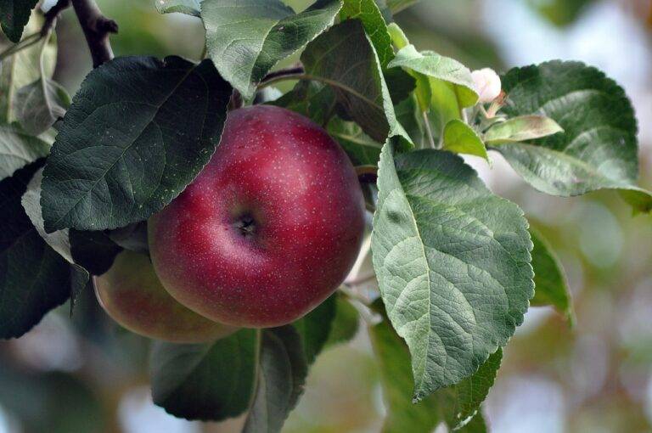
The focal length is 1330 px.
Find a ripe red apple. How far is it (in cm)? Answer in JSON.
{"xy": [262, 222], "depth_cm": 44.7}
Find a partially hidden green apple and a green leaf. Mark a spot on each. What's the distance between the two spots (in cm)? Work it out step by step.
Partially hidden green apple: pixel (151, 303), depth ≈ 49.6 cm
Green leaf: pixel (448, 265), depth ≈ 42.4 cm
Offset across the image ≈ 10.6 cm
Depth offset = 49.6 - 42.4 = 7.2 cm
Total distance = √(offset across the image² + depth offset²) = √(10.6² + 7.2²) = 12.8 cm
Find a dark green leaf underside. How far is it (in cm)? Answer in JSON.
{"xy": [132, 142], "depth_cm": 43.2}
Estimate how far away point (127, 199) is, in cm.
42.4
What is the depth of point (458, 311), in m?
0.413
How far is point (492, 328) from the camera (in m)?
0.415
